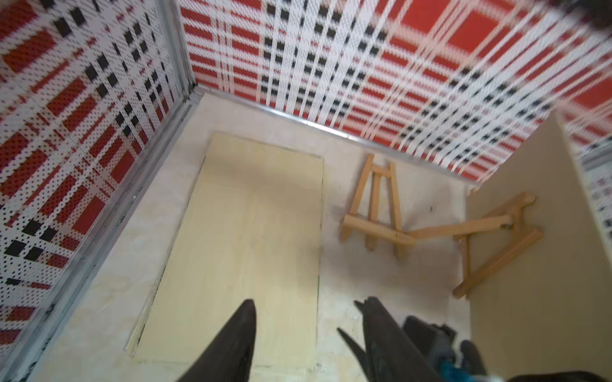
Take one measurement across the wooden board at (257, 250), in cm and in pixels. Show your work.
Physical size ≈ 30.0 cm
Endpoints: (173, 246), (319, 253)
Apparent size = √((319 - 173)² + (253 - 246)²) = 146 px
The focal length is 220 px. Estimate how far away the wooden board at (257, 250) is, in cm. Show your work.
Distance from the camera = focal length · physical size / apparent size = 220 · 30.0 / 146 = 45.2 cm
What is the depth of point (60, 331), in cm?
34.4
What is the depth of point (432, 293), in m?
0.530
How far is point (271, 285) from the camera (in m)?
0.433
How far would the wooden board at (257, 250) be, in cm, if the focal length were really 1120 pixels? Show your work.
Distance from the camera = focal length · physical size / apparent size = 1120 · 30.0 / 146 = 230.1 cm
